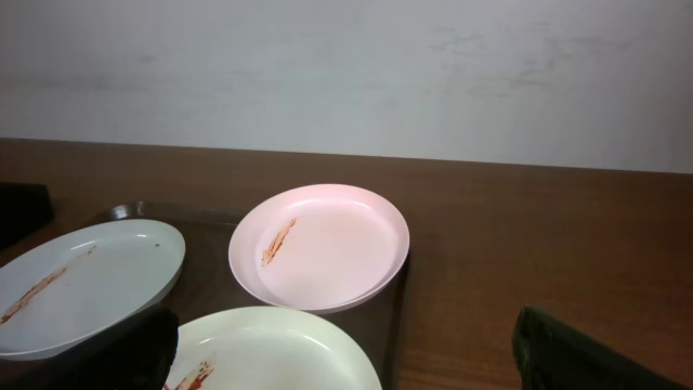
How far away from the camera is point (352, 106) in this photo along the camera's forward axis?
0.605m

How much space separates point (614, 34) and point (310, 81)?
1.452 feet

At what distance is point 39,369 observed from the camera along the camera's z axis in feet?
0.199

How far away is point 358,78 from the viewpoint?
57.9 centimetres

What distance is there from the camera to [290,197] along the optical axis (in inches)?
17.63

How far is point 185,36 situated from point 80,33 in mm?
227

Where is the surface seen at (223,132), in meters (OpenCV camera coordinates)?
(-0.237, -0.120, 0.693)

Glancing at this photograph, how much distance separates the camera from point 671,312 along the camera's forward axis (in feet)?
1.000

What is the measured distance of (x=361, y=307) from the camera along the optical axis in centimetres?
32.4

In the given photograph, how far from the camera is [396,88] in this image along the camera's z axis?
1.877 ft

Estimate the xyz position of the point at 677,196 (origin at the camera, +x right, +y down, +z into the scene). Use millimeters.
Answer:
(454, 4, 474)

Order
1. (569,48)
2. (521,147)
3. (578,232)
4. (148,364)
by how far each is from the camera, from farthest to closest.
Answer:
(521,147) → (569,48) → (578,232) → (148,364)

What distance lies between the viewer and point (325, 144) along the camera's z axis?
65.5 centimetres

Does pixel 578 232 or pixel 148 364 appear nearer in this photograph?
pixel 148 364

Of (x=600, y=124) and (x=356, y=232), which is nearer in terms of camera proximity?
(x=356, y=232)

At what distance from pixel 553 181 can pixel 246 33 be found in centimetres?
54.6

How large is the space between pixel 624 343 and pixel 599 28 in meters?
0.409

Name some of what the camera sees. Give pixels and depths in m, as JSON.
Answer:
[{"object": "pink plate", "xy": [319, 247], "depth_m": 0.401}]
